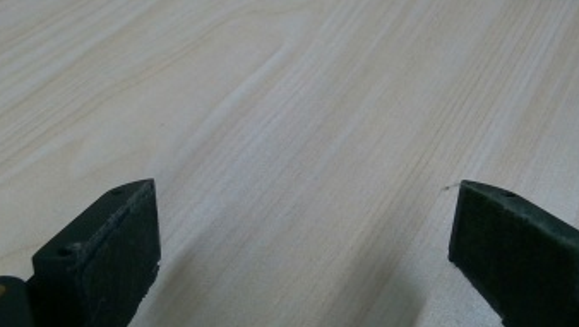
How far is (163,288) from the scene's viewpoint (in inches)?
4.18

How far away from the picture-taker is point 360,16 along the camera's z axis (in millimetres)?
171

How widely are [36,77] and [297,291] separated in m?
0.128

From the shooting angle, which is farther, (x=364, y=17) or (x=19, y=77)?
(x=364, y=17)

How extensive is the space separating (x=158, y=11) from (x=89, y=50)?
35 mm

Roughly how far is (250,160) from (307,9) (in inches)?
3.27

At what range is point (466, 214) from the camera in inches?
3.58

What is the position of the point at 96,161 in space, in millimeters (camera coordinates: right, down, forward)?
(-67, -1, 125)

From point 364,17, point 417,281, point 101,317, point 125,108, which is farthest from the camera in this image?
point 364,17

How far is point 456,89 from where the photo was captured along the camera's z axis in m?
0.153

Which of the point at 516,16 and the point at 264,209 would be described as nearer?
the point at 264,209

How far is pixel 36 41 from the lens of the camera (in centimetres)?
15.1

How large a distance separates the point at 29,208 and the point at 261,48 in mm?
104

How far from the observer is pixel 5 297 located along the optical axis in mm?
57

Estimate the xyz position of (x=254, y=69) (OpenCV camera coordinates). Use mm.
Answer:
(-14, -38, 151)

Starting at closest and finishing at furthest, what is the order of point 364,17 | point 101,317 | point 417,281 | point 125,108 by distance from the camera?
point 101,317 → point 417,281 → point 125,108 → point 364,17

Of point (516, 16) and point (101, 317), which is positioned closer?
point (101, 317)

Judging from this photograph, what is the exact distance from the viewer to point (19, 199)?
0.116 meters

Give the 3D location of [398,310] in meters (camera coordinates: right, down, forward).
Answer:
(0.032, 0.043, 0.109)

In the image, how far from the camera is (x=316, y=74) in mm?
152

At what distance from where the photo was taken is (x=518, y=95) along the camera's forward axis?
15.5cm

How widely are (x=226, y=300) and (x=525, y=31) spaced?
174mm

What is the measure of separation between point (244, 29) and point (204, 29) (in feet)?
0.055
